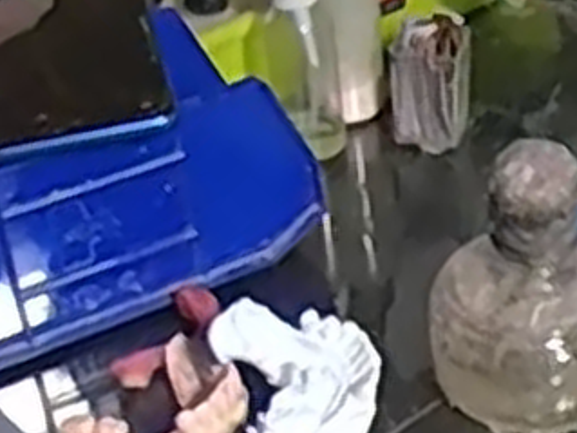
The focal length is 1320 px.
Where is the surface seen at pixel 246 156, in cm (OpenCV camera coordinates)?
(-1.7, -2.4, 53.7)

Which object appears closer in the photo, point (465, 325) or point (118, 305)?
point (465, 325)

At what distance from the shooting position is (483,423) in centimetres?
46.5

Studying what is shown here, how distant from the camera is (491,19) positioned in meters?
0.752

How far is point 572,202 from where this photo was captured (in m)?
0.424

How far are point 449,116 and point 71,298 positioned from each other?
0.198 meters

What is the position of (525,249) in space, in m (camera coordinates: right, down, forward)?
(0.078, 0.011, 0.433)

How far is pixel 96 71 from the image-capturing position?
2.290 ft

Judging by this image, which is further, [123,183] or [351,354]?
[123,183]

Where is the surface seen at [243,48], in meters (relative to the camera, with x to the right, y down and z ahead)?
(-0.022, -0.082, 0.645)

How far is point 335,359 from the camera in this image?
0.474 meters

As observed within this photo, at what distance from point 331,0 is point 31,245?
19.7 cm

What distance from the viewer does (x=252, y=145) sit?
53.8 centimetres

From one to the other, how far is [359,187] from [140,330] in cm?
17.9

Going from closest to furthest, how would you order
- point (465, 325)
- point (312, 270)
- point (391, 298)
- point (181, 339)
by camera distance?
point (465, 325) < point (181, 339) < point (312, 270) < point (391, 298)

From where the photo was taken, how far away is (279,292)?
572mm

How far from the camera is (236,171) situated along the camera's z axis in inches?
21.18

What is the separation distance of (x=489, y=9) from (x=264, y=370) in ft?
1.141

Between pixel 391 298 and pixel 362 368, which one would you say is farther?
pixel 391 298

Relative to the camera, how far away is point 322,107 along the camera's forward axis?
0.635 m

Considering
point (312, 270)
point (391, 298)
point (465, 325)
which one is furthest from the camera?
point (391, 298)

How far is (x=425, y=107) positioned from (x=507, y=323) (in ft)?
0.645

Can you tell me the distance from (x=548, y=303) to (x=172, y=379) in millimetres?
148
